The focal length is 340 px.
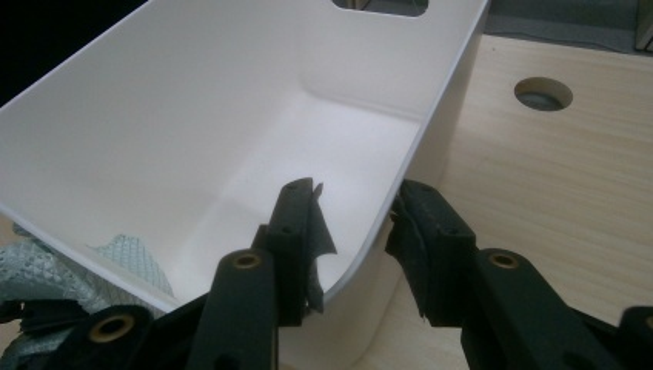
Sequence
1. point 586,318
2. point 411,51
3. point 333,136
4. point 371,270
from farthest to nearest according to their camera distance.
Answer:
point 333,136 > point 411,51 > point 371,270 > point 586,318

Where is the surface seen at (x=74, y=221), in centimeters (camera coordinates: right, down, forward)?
(-15.0, 2.2, 19.8)

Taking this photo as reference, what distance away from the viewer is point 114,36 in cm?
19.9

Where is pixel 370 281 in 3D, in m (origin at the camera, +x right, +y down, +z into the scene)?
(0.014, 0.031, 0.107)

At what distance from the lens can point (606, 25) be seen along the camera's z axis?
1203mm

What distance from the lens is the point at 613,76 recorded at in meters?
0.31

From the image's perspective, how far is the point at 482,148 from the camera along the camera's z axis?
11.13 inches

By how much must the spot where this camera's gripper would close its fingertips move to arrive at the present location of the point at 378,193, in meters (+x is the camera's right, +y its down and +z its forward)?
(0.032, 0.000, 0.155)

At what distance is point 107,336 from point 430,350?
0.19 m

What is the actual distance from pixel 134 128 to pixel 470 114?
27.4cm

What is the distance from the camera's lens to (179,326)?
63mm

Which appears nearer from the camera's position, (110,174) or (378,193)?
(110,174)

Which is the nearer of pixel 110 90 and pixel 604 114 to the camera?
pixel 110 90

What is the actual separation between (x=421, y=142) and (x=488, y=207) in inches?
6.36

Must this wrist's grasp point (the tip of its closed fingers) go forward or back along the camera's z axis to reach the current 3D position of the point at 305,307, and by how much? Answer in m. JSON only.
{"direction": "back", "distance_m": 0.035}

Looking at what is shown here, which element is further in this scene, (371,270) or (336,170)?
(336,170)

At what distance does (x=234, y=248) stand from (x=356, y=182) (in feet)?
0.36

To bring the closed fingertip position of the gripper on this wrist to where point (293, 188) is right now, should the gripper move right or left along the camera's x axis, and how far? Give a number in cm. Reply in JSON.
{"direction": "left", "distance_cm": 1.8}

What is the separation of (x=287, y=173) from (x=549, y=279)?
0.21 meters

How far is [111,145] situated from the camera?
8.34 inches

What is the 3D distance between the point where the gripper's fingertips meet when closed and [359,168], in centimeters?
17.3

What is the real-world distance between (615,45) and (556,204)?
131.7 centimetres

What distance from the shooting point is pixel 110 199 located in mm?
218

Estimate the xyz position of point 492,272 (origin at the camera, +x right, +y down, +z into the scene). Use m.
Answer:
(0.033, 0.017, 0.065)

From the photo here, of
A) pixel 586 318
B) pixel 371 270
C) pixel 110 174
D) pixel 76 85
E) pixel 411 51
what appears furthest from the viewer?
pixel 411 51

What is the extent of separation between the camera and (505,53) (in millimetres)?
347

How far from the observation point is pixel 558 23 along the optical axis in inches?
49.32
